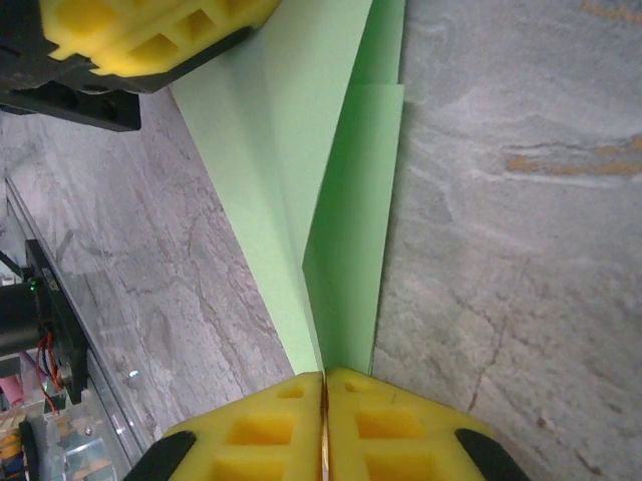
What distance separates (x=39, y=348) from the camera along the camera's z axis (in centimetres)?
34.2

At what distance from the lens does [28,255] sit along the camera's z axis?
415 mm

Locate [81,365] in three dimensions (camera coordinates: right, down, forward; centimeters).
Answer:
(-19.3, 10.0, 31.1)

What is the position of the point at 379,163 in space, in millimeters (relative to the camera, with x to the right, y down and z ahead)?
(12, -16, 79)

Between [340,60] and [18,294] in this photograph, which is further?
[18,294]

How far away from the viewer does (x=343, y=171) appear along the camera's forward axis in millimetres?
86

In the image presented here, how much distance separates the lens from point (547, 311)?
61 mm

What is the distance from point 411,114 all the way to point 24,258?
0.562m

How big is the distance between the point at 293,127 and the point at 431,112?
0.123ft

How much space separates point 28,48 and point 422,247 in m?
0.084

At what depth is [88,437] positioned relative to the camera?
0.328m

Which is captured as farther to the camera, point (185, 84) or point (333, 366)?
point (185, 84)

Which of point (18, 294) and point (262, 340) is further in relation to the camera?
point (18, 294)

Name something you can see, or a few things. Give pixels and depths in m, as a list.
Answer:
- paper (346, 220): 0.088 m

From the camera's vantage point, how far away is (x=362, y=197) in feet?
0.274

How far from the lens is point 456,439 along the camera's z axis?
2.39 inches

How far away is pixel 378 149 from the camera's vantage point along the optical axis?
0.079m

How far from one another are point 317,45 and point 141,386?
0.665 feet
